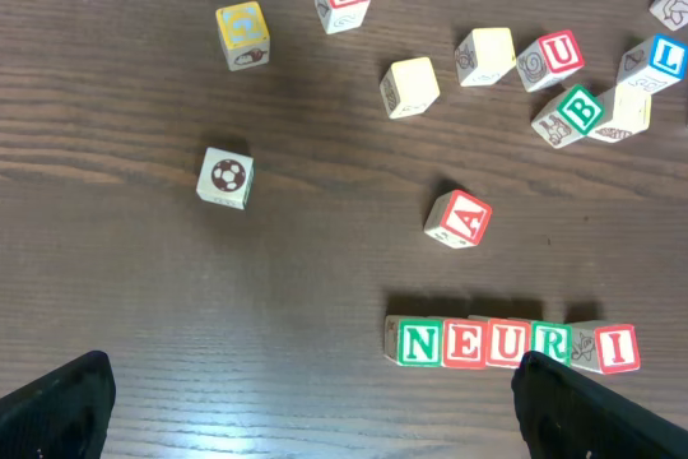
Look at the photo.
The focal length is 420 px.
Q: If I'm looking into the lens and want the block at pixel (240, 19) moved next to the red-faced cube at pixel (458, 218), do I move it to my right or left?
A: left
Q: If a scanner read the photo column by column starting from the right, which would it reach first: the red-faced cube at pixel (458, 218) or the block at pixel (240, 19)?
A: the red-faced cube
